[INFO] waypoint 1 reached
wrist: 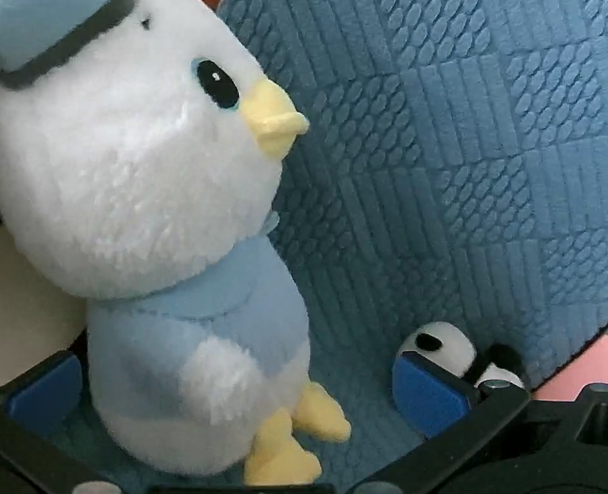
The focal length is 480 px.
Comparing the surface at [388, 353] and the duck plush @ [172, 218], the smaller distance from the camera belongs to the duck plush @ [172, 218].
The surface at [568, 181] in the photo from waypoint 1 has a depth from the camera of 29 cm.
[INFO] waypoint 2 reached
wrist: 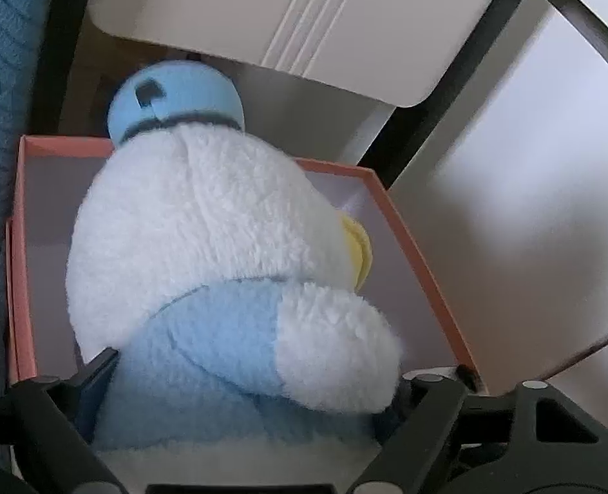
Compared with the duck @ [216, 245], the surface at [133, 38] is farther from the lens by 16 cm.
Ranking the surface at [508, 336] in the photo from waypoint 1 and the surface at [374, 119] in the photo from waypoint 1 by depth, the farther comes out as the surface at [508, 336] in the photo from waypoint 1.
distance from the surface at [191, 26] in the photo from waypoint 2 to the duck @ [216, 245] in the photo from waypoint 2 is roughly 23 cm
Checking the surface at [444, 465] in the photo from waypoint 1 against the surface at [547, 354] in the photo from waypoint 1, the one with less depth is the surface at [444, 465] in the photo from waypoint 1.
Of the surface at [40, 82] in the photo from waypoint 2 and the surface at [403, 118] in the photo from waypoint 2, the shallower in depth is the surface at [40, 82] in the photo from waypoint 2.
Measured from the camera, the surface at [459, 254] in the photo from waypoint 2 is 53 cm away.
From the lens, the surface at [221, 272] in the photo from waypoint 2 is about 12 cm away.
